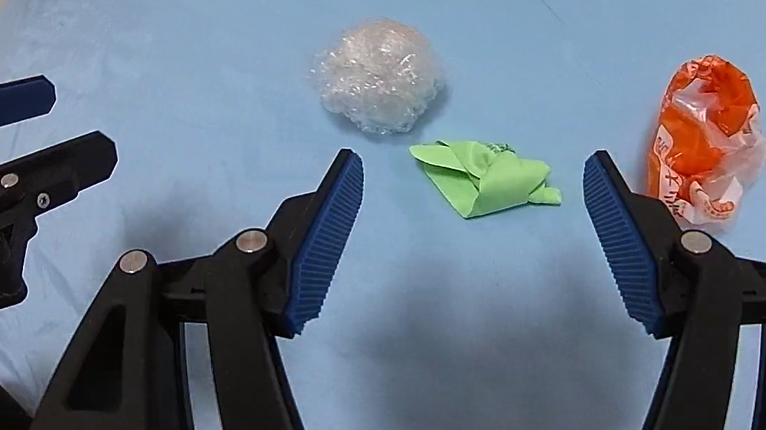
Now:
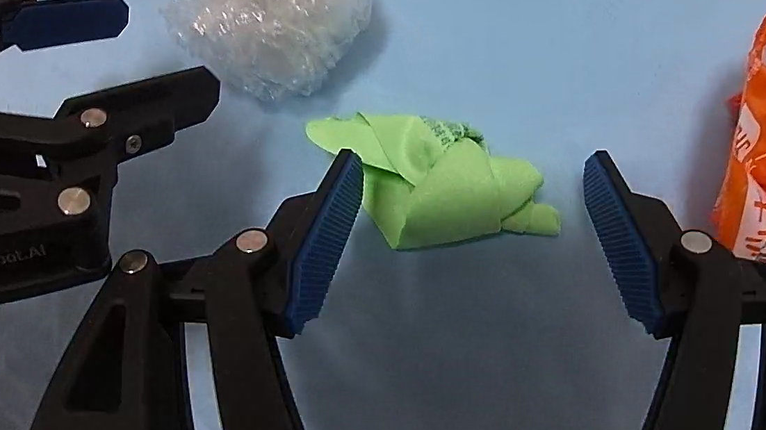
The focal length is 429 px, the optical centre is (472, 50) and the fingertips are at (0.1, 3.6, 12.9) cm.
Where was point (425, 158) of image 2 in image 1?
[485, 162]
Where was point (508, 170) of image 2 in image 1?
[531, 166]
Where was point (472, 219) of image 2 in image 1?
[511, 196]
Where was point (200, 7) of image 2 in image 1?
[335, 77]
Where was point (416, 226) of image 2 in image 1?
[482, 198]
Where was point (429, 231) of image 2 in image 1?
[488, 202]
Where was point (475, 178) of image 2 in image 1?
[513, 172]
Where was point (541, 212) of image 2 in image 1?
[550, 191]
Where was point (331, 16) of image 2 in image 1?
[423, 84]
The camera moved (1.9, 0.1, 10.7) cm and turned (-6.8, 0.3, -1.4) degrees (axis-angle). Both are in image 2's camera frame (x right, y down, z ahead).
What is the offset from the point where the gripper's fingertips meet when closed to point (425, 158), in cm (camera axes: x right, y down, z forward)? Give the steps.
Same point in image 1: (485, 162)
Lens distortion: small
Without the rotation = (485, 162) rotated by (6.8, -0.3, 1.4) degrees = (480, 109)
Disparity in x = 480 − 425 = 55 px
Pixels from centre = 480 − 472 = 8 px
Depth = (focal length × move right − pixels from centre × move ahead) ÷ disparity = (429 × 1.9 − 8 × 10.7) ÷ 55 = (815.1 − 85.6) ÷ 55 = 729.5 ÷ 55 = 13.3 cm
Right of the camera ≈ -1.5 cm
Down from the camera ≈ 3.5 cm
Offset = (right, down, depth) − fingertips = (-1.5, 3.5, 13.3) − (0.1, 3.6, 12.9) = (-1.6, -0.1, 0.4) cm
Would the fingertips close on that exact spot? yes
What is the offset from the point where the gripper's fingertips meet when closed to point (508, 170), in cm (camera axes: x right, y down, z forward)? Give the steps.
Same point in image 1: (531, 166)
Lens distortion: small
Without the rotation = (531, 166) rotated by (6.8, -0.3, 1.4) degrees = (525, 114)
Disparity in y = 114 − 170 = -56 px
Pixels from centre = 114 − 50 = 64 px
Depth = (focal length × move down − pixels from centre × move ahead) ÷ disparity = (429 × 0.1 − 64 × 10.7) ÷ (-56) = (42.9 − 684.8) ÷ (-56) = -641.9 ÷ (-56) = 11.5 cm
Right of the camera = (x − centre x) × depth ÷ focal length = (508 − 472) × 11.5 ÷ 429 = 1.0 cm
Down from the camera = (y − centre y) × depth ÷ focal length = (170 − 50) × 11.5 ÷ 429 = 3.2 cm
Offset = (right, down, depth) − fingertips = (1.0, 3.2, 11.5) − (0.1, 3.6, 12.9) = (0.9, -0.4, -1.4) cm
Would the fingertips close on that exact spot? yes
